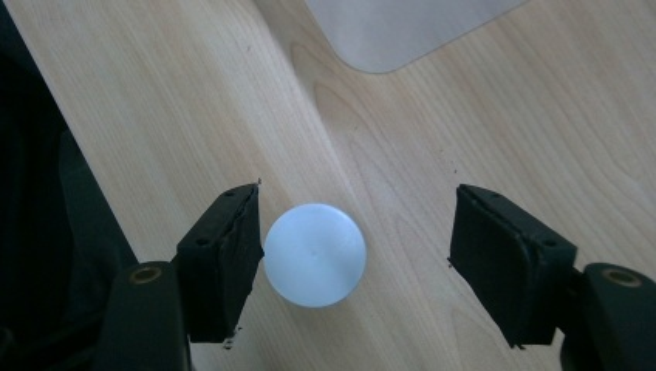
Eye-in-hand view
Prompt: Give the pixel coordinates of the round white cap.
Response: (313,254)

Prompt: How far is point (293,181) located from point (409,87)?
Response: Somewhere around 8.8 centimetres.

Prompt: Which is nearer in depth, point (296,44) or point (506,226)?
Response: It looks like point (506,226) is nearer.

